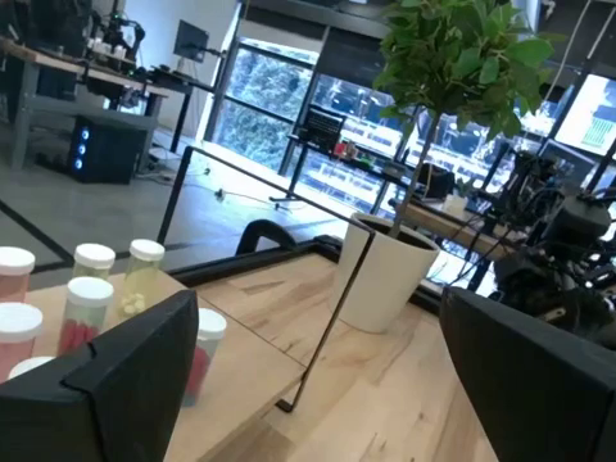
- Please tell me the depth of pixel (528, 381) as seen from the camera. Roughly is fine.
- approximately 0.08 meters
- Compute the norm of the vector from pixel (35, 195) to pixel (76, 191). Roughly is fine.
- approximately 0.37 meters
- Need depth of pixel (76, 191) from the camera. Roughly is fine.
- approximately 3.06 meters
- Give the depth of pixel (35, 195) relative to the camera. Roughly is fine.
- approximately 2.71 meters
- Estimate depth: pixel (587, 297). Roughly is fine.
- approximately 0.49 meters
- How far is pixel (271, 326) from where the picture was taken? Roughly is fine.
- approximately 0.50 meters
